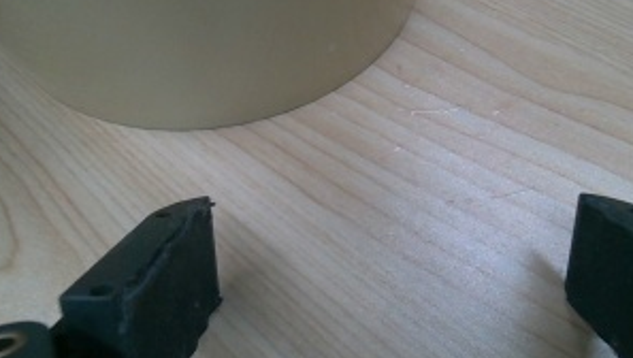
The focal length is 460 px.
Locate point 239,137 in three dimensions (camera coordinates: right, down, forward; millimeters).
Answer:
(-20, -11, 124)

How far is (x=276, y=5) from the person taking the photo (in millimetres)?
97

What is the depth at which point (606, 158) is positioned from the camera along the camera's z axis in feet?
0.37

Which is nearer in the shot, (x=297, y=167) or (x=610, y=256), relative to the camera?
(x=610, y=256)

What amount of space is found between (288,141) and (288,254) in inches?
1.24

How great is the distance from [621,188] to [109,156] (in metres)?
0.13

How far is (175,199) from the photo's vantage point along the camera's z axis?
11.6cm

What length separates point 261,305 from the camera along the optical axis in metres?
0.10

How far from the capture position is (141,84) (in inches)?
4.31

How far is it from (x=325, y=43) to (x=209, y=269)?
6.1cm

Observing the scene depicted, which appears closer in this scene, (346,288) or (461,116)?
(346,288)

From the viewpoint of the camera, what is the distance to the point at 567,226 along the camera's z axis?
0.10 m

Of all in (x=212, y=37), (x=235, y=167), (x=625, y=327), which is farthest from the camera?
(x=235, y=167)

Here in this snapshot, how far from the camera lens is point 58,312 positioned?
104 millimetres

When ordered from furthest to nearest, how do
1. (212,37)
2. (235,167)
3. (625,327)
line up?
(235,167)
(212,37)
(625,327)

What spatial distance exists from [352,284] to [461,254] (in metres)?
0.03

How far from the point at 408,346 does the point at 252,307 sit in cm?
3.4

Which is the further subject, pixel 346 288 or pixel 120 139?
pixel 120 139

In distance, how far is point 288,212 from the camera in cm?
11.2

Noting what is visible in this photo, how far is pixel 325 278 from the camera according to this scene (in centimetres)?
10.3

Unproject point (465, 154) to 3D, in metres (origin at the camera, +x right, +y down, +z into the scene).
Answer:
(0.039, -0.006, 0.117)

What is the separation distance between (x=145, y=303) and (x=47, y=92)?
0.10m

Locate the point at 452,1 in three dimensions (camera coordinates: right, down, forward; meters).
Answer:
(0.044, -0.057, 0.146)
